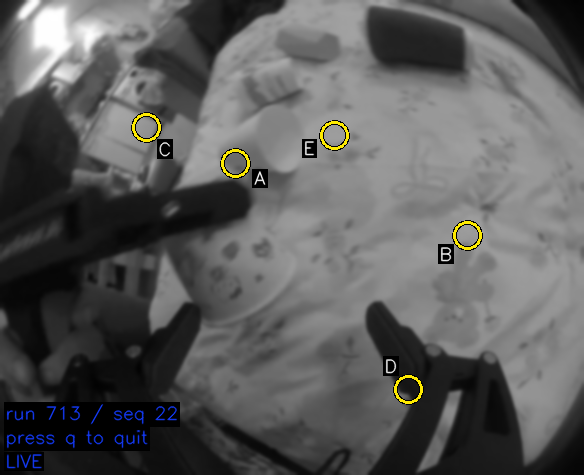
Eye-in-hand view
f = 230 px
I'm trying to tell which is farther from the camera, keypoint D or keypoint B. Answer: keypoint B
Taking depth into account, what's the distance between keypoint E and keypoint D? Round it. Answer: approximately 23 cm
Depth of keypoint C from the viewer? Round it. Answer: approximately 207 cm
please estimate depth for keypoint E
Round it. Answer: approximately 22 cm
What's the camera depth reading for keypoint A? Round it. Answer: approximately 23 cm
